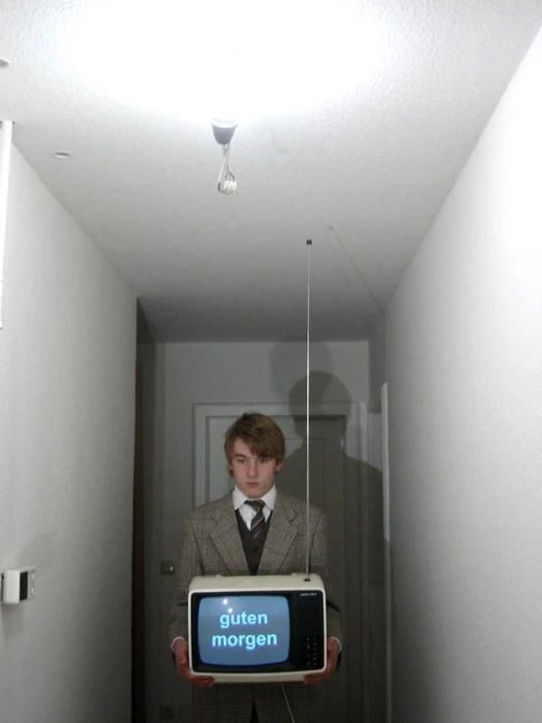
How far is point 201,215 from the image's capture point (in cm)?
223

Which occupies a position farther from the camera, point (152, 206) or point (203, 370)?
point (203, 370)

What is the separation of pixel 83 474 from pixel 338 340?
2043mm

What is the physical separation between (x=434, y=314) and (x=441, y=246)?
0.65 feet

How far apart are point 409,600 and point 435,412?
820mm

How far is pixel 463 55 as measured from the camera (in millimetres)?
1393

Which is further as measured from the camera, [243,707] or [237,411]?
[237,411]

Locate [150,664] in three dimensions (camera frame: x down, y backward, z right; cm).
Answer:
(145, -394, -58)

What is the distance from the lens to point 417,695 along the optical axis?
8.42 ft

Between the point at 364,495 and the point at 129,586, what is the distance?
4.80 ft

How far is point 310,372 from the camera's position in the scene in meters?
4.13

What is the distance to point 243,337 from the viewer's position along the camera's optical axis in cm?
406

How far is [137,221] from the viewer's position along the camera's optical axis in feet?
7.46

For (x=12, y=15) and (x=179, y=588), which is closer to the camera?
(x=12, y=15)

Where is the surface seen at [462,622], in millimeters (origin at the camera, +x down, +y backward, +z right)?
(594, -1873, 435)

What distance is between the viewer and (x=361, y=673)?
394cm

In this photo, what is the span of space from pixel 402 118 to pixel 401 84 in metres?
0.14

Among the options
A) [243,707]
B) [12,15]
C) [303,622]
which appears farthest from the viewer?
[243,707]

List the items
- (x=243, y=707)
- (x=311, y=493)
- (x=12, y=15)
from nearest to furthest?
(x=12, y=15) < (x=243, y=707) < (x=311, y=493)

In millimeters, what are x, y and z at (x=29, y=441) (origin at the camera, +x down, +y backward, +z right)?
(180, -1848, -541)

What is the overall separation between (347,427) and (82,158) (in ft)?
8.32

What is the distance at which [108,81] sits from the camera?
4.87ft

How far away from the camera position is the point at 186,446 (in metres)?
4.14
